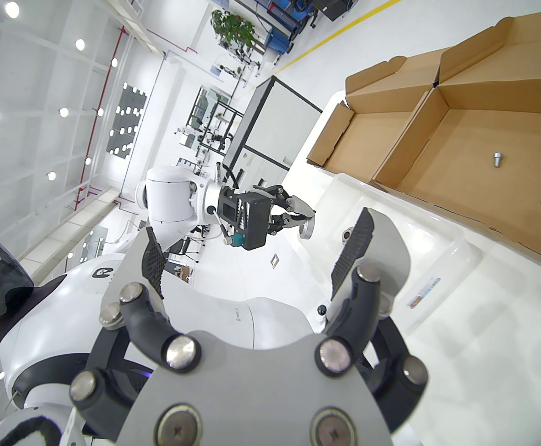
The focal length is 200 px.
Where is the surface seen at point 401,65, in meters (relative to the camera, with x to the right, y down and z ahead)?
(0.488, -0.521, 0.630)

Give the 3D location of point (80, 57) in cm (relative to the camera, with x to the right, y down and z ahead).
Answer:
(-366.8, -336.5, 388.8)

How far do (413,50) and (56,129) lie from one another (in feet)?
20.135

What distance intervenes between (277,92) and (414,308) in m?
1.002

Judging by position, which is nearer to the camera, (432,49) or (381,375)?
(381,375)

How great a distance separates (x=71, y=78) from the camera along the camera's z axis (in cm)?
393.6

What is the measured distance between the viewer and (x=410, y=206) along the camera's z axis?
304 millimetres

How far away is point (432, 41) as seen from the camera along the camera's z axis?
1238 mm

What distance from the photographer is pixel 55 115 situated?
3.934m

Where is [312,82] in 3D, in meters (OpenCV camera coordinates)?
(0.788, -1.985, 2.869)

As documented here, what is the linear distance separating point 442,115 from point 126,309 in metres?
0.588

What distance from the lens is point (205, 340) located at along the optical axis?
6.2cm

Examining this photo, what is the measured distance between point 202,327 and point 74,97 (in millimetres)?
6174

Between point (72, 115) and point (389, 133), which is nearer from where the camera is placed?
point (389, 133)

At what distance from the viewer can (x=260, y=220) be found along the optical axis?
0.241 m

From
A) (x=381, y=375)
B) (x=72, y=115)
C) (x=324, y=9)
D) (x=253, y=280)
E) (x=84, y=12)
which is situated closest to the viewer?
(x=381, y=375)

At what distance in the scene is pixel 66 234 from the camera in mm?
4712

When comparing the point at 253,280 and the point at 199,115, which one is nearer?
the point at 253,280

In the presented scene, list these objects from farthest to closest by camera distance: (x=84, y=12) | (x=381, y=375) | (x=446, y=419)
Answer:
(x=84, y=12)
(x=446, y=419)
(x=381, y=375)

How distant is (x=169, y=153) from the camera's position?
5.611m

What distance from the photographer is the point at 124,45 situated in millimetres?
4679

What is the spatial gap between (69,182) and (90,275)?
6641 mm

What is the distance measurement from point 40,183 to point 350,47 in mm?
6269
